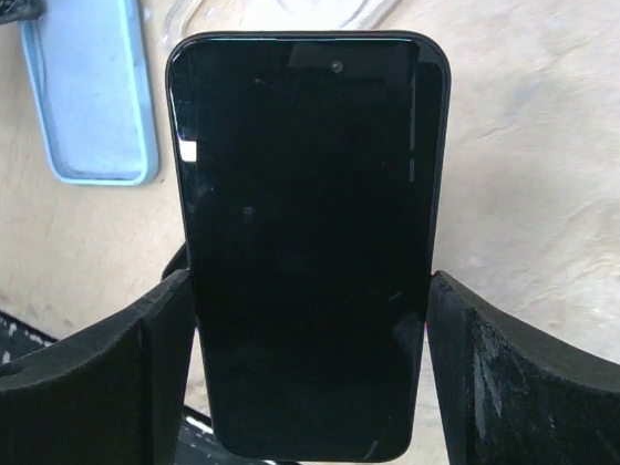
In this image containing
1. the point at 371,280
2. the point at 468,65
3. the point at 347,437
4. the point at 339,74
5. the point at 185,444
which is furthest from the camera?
the point at 185,444

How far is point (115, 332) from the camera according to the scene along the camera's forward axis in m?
0.095

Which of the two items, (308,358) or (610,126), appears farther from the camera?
(610,126)

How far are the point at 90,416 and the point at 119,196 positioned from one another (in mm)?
232

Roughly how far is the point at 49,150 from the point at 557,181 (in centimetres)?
27.8

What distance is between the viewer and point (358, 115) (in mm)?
120

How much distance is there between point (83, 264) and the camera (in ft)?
1.038

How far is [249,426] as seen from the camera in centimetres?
16.3

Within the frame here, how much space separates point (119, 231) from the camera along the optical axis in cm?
29.7

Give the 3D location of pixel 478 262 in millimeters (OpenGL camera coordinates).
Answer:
(77, -14, -218)

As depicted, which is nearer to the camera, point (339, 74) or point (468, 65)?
point (339, 74)

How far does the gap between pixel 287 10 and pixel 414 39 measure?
123 mm

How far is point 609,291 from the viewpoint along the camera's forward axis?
200 millimetres

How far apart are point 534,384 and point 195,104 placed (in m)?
0.097

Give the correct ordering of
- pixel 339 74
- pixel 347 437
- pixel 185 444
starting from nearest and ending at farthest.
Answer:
pixel 339 74, pixel 347 437, pixel 185 444

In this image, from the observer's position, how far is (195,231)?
0.135 m

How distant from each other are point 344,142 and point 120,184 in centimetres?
19.8

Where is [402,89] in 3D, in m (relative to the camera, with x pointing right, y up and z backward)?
(0.023, 0.035, -0.118)

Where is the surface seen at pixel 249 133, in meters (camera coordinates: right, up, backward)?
(-0.015, 0.025, -0.124)

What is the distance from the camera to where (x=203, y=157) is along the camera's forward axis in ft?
0.417

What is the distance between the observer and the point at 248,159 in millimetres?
126

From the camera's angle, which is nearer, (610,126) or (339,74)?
(339,74)

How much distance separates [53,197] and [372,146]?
26.0 cm
